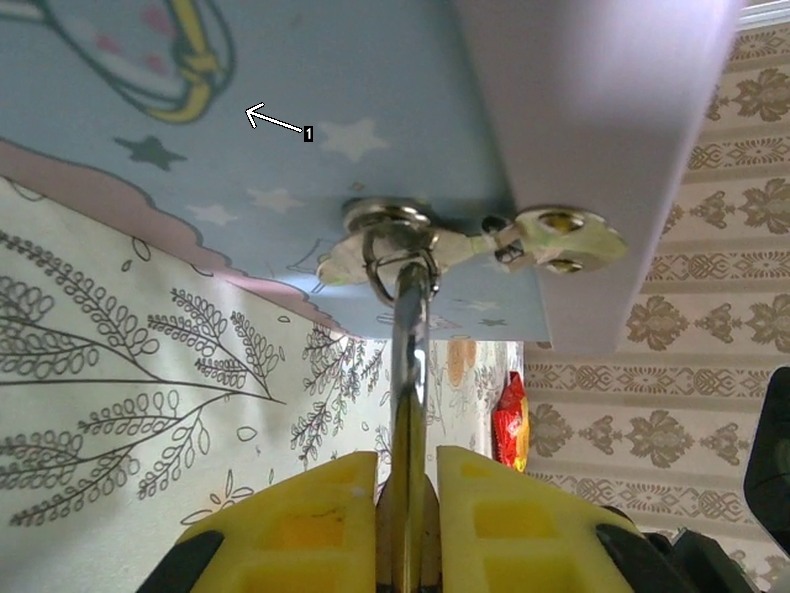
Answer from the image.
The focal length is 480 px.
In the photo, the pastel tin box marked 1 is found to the left of the gripper.
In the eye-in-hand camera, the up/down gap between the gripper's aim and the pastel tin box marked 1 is 6.8 cm up.
